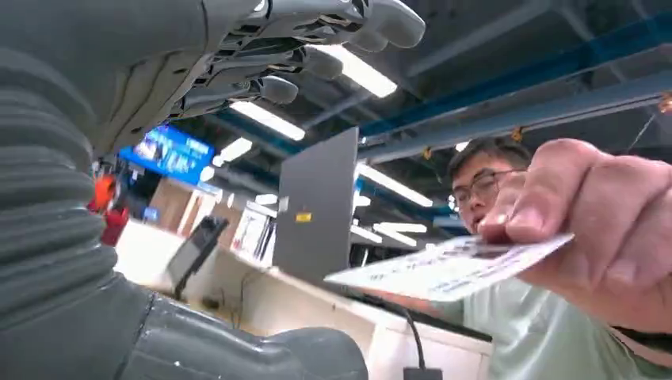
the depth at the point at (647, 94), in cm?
197.4 cm

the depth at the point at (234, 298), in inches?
56.5 in

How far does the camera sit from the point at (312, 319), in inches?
35.5 in

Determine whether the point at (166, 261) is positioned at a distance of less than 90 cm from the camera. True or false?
False

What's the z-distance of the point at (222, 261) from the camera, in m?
1.452 m

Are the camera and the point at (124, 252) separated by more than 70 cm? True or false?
True

